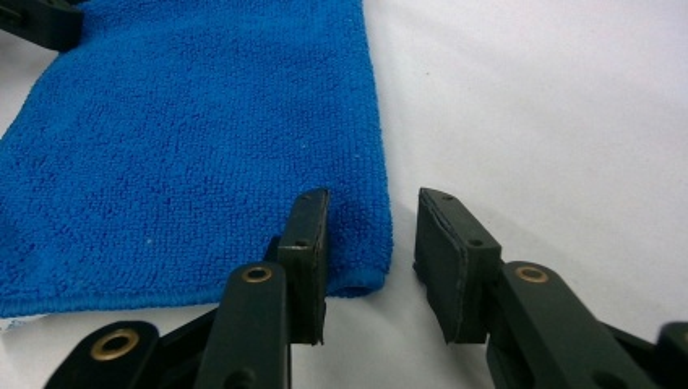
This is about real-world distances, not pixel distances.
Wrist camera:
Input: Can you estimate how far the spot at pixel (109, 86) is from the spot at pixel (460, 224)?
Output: 154 millimeters
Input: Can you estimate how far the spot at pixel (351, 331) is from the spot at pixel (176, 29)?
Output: 156 millimeters
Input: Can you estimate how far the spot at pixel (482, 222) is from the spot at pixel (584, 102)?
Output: 62 millimeters
